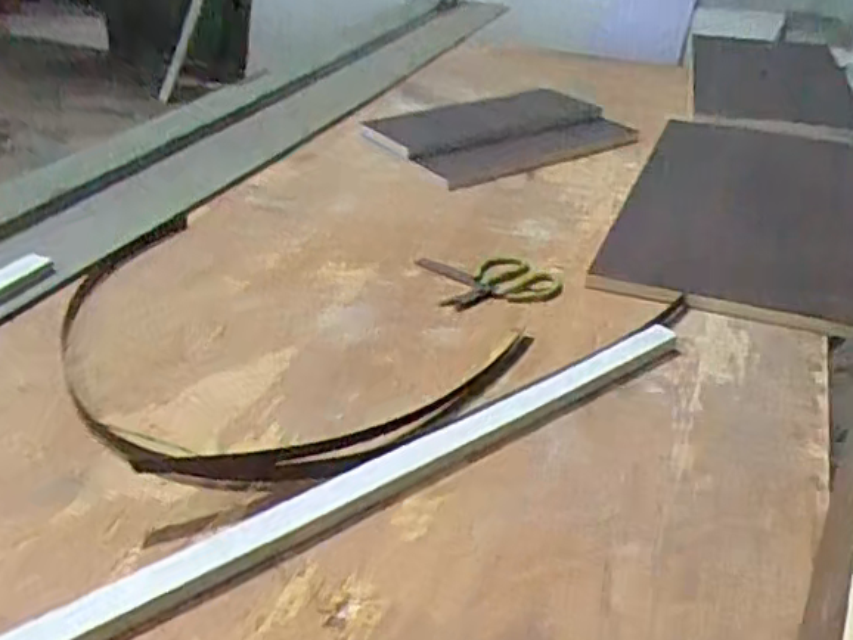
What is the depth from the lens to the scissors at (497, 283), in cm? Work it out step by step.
Edge pixels: (414, 261), (562, 289)
Physical span across the line of sight ≈ 20.1 cm
Span in pixels = √((562 − 414)² + (289 − 261)²) = 151 px
Focal length ≈ 850 px
Distance = focal length × physical span / span in pixels = 850 × 20.1 / 151 = 113.1 cm
